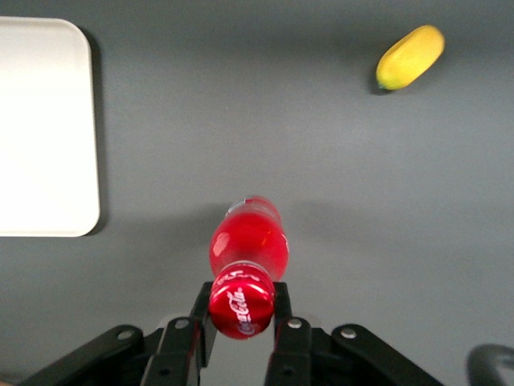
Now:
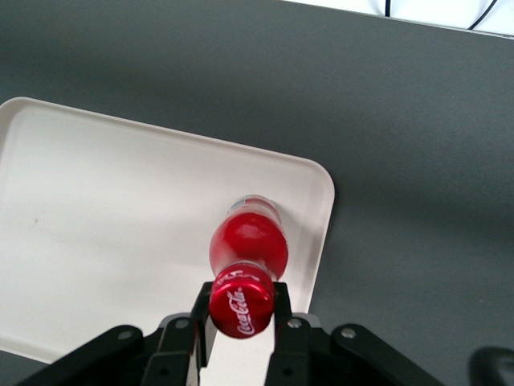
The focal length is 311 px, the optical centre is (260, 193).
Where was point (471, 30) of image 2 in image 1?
out of view
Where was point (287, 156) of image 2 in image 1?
[43, 20]
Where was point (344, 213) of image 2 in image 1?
[106, 61]
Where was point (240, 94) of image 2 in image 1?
out of view
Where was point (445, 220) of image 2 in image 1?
[186, 49]
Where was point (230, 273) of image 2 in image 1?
moved
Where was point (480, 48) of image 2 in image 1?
out of view
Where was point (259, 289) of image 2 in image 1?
moved
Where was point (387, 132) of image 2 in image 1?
out of view
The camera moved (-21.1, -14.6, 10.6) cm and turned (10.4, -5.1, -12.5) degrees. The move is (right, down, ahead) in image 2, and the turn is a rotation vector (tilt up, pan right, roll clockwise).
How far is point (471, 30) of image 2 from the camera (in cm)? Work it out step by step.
Same point in image 1: out of view, so can't triangulate
Estimated depth ≈ 32.2 cm
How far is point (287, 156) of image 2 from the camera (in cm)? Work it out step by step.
Same point in image 1: (43, 20)
Lens distortion: small
Without the rotation = (43, 20) rotated by (-10.4, 5.1, 12.5) degrees = (128, 60)
Disparity in x = 128 - 287 = -159 px
Pixels from centre = 128 - 260 = -132 px
Depth = (focal length × move right - pixels from centre × move ahead) / disparity = (311 × (-21.1) - (-132) × 10.6) / (-159) = (-6562.1 - (-1399.2)) / (-159) = -5162.9 / (-159) = 32.5 cm
